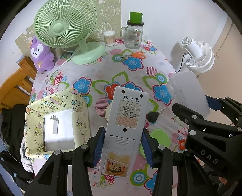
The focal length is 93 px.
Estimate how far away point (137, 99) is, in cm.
11.1
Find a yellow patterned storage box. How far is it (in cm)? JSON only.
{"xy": [60, 120], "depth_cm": 25.4}
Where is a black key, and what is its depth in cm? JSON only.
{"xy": [152, 117], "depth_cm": 26.3}
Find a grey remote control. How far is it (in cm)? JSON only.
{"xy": [125, 122], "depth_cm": 10.7}
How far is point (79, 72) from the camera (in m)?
0.335
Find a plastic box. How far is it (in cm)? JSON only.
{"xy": [186, 92], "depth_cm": 10.6}
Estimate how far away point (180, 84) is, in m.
0.109
